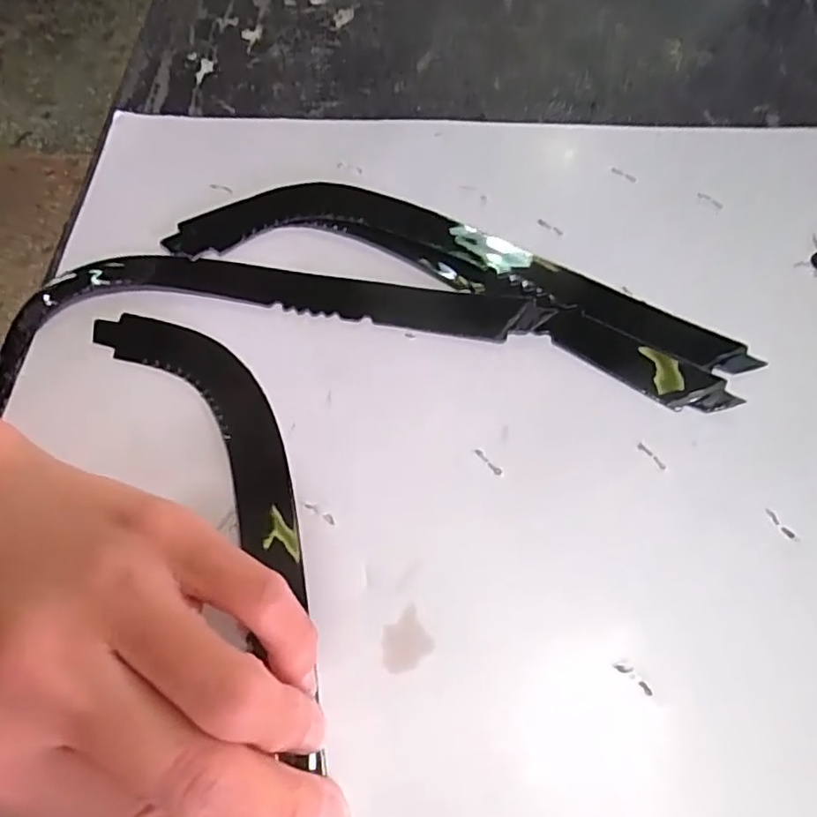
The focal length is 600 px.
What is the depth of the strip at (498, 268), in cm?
23.0
